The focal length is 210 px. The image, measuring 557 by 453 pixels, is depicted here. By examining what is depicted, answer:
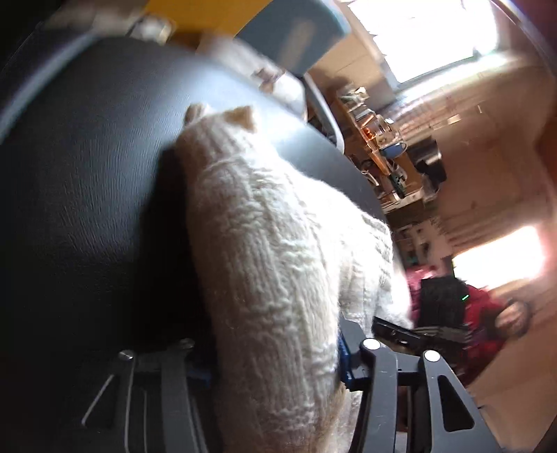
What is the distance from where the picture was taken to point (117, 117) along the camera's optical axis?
0.420 ft

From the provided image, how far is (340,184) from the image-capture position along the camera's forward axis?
451 millimetres

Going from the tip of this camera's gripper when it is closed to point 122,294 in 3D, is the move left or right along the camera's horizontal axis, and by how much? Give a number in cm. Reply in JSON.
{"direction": "left", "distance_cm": 9.8}

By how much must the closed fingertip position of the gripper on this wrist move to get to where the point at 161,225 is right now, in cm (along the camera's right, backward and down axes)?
(-8.7, -1.2, -4.8)

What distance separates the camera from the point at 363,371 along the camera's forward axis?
70 mm

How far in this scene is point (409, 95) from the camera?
44.38 inches

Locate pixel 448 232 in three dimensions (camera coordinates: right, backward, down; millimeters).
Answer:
(2236, -2170, -140)

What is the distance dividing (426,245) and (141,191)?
2999 millimetres

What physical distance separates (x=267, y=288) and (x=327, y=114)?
850mm

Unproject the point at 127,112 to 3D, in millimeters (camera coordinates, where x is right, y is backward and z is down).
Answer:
(-143, -137, -124)

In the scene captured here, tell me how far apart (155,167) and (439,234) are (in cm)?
305.5

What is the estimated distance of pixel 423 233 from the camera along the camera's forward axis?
236.4cm

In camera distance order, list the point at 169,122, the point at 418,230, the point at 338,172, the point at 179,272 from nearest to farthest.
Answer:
1. the point at 179,272
2. the point at 169,122
3. the point at 338,172
4. the point at 418,230

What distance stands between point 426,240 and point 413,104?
1845 mm

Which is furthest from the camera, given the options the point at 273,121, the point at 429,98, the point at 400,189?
the point at 400,189

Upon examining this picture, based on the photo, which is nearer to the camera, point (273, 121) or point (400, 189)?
point (273, 121)

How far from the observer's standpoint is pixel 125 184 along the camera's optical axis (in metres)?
0.127

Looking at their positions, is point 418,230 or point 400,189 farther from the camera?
point 418,230

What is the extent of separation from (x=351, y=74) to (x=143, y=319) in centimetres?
158.1

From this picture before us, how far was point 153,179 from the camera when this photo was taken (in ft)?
0.483

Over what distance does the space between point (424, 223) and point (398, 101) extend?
175.6cm

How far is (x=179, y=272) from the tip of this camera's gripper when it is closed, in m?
0.073

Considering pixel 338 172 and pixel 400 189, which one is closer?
pixel 338 172

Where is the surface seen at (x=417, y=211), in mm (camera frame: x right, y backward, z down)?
(1870, -2431, -425)

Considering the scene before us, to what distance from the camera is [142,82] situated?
0.503 ft

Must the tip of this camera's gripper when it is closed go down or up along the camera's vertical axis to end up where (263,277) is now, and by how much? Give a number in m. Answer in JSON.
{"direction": "up", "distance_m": 0.022}

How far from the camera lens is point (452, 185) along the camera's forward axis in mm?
2092
